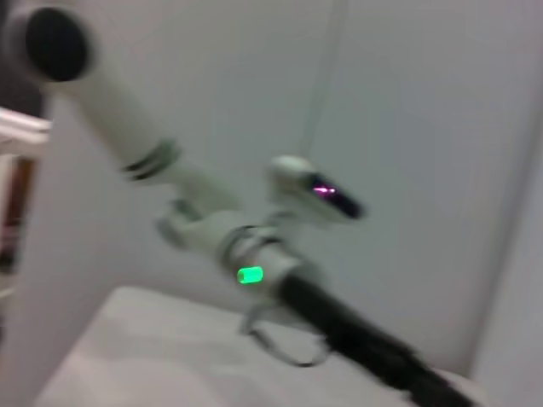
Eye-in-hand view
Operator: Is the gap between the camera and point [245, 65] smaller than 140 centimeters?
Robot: Yes
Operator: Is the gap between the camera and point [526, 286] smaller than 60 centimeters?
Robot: No
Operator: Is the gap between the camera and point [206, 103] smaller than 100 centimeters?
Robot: Yes
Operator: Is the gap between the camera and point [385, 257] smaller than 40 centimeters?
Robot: No
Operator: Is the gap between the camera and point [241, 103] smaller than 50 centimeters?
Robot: No
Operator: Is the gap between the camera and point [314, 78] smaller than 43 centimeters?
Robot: No
